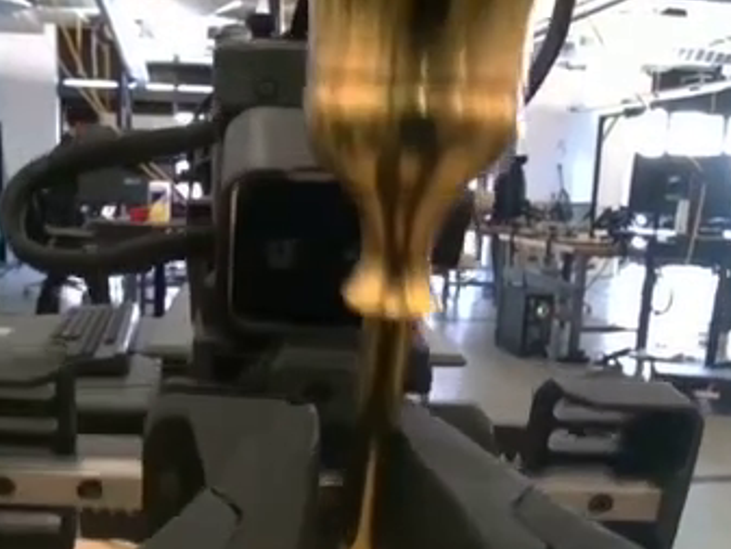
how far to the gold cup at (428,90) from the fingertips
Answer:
Close to 5.4 cm.
